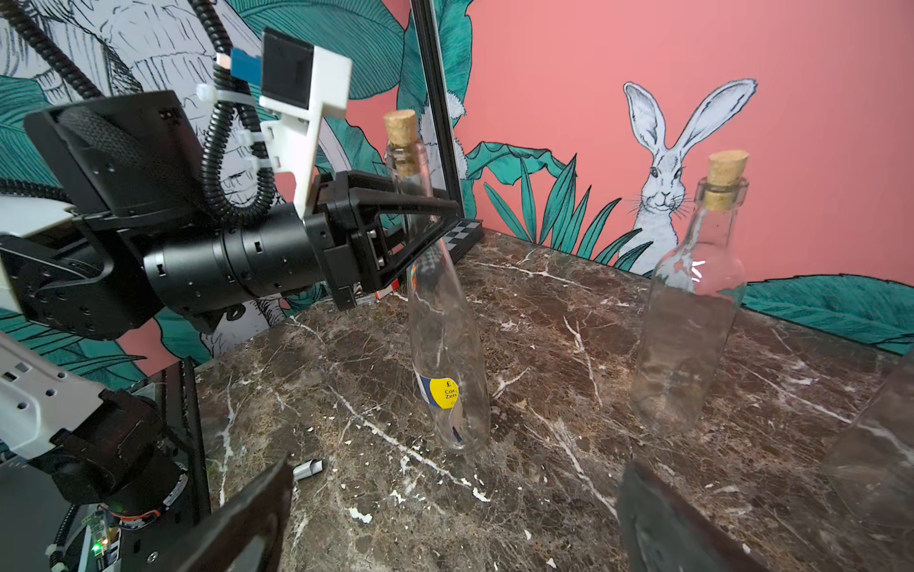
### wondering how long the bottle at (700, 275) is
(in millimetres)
About 272 millimetres.

